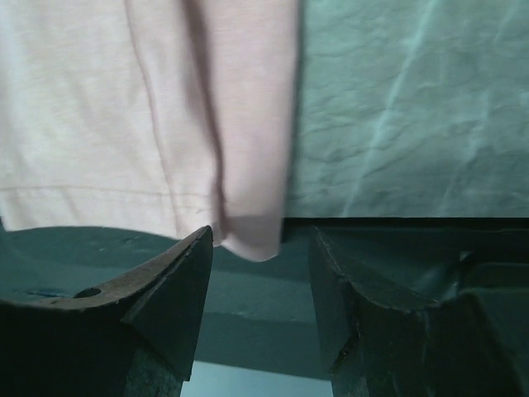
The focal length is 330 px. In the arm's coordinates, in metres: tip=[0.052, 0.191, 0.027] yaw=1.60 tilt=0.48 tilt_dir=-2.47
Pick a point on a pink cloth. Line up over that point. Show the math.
Pink cloth: pixel (145, 111)
Going straight down, the gripper lands at: (267, 223)
Error right in the picture ~ -0.065 m
Error up in the picture ~ 0.049 m
Picture right, in the arm's axes = (cos(yaw), sin(yaw)) = (cos(1.60), sin(1.60)) = (-0.029, 1.000)
Picture up, in the arm's axes = (-sin(yaw), cos(yaw)) = (-1.000, -0.029)
Move = error right * picture right + error up * picture up = -0.065 * (-0.029, 1.000) + 0.049 * (-1.000, -0.029) = (-0.047, -0.066) m
New position = tip + move = (0.052, 0.191) + (-0.047, -0.066) = (0.005, 0.125) m
Length of the move = sqrt((-0.047)**2 + (-0.066)**2) = 0.081 m
Already lined up (within 0.02 m)? 0.081 >= 0.02, so no
